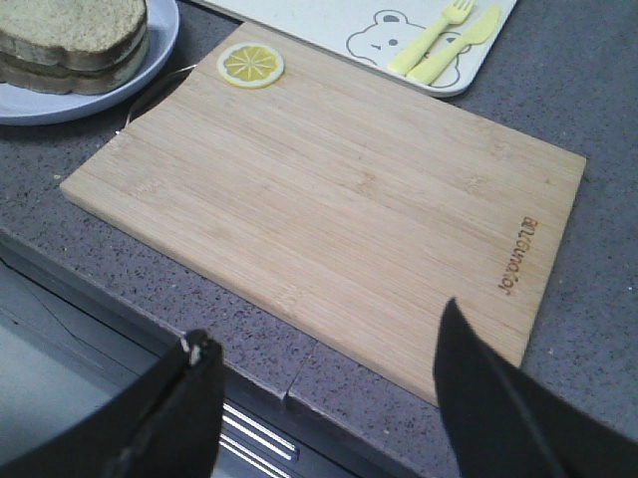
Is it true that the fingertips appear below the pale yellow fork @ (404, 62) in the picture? Yes.
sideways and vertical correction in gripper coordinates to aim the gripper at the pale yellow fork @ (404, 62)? It's 76 millimetres to the right and 54 millimetres up in the gripper's frame.
